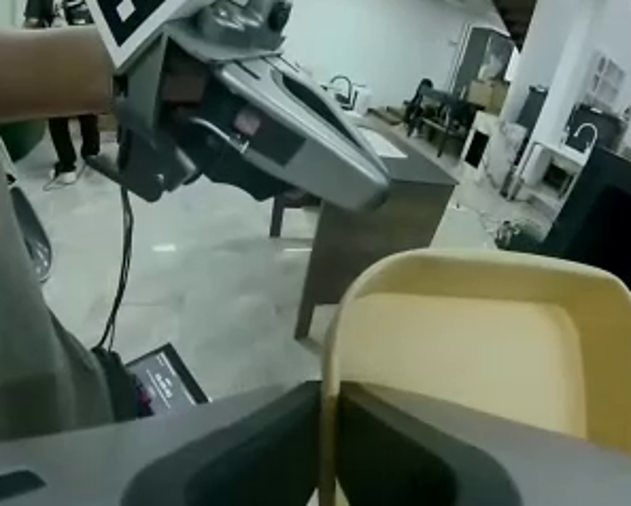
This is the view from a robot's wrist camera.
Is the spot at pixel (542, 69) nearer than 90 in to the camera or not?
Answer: nope
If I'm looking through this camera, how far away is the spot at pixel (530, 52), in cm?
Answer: roughly 280.0 cm
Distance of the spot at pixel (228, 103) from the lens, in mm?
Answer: roughly 134 mm
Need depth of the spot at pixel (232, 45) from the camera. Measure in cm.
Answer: roughly 13.0 cm
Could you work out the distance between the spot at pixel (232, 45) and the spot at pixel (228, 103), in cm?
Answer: roughly 2.9 cm
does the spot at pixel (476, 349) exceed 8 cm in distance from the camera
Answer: yep
